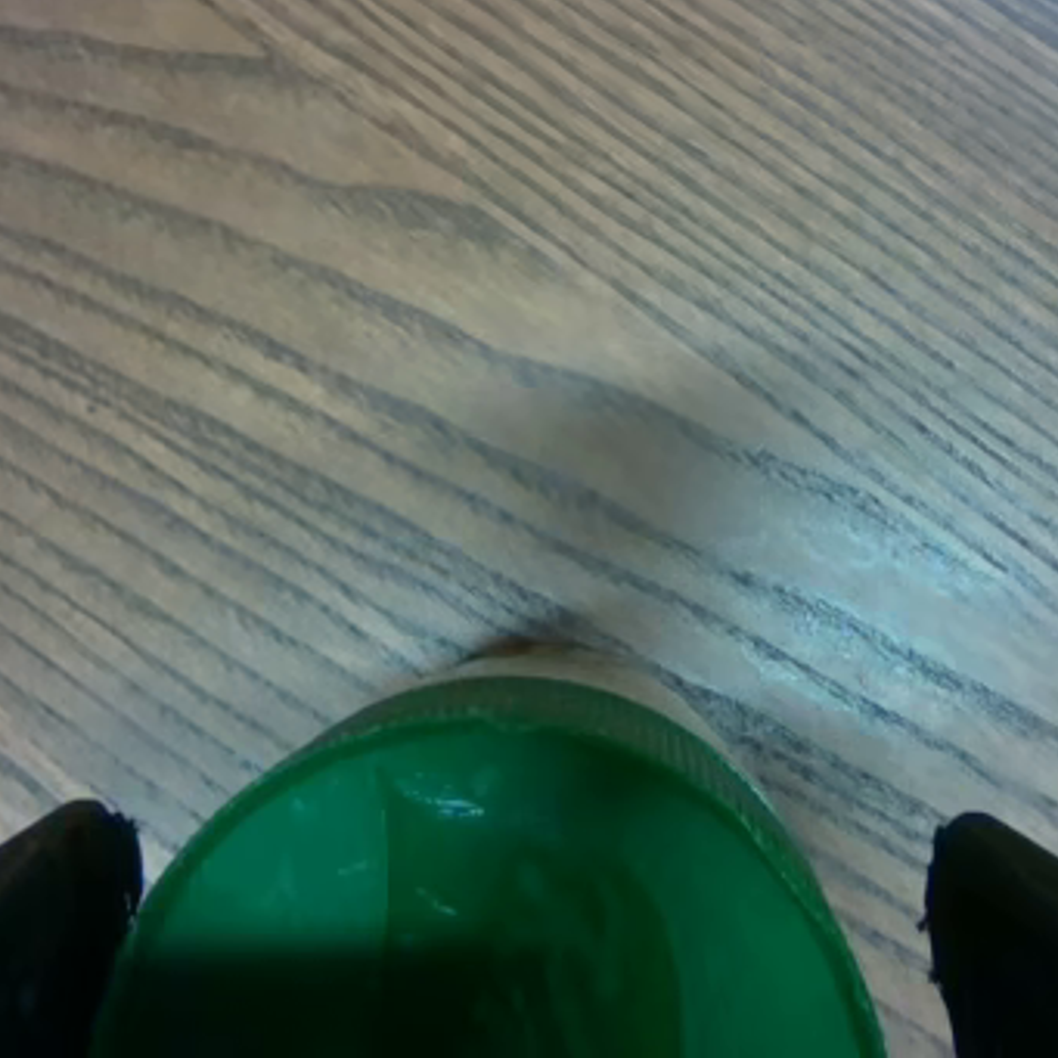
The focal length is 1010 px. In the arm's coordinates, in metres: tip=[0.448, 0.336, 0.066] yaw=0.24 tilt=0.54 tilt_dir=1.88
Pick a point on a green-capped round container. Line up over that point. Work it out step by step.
Green-capped round container: pixel (504, 882)
Going straight down, the gripper lands at: (550, 864)
Error right in the picture ≈ -0.002 m
Error up in the picture ≈ 0.003 m
Picture right, in the arm's axes = (cos(yaw), sin(yaw)) = (cos(0.24), sin(0.24)) = (0.971, 0.238)
Picture up, in the arm's axes = (-sin(yaw), cos(yaw)) = (-0.238, 0.971)
Move = error right × picture right + error up × picture up = -0.002 × (0.971, 0.238) + 0.003 × (-0.238, 0.971) = (-0.003, 0.002) m
Goal = tip + move = (0.448, 0.336) + (-0.003, 0.002) = (0.445, 0.338) m
Distance to move = √((-0.003)² + 0.002²) = 0.004 m
Lined up before moving (within 0.02 m)? 0.004 < 0.02, so yes
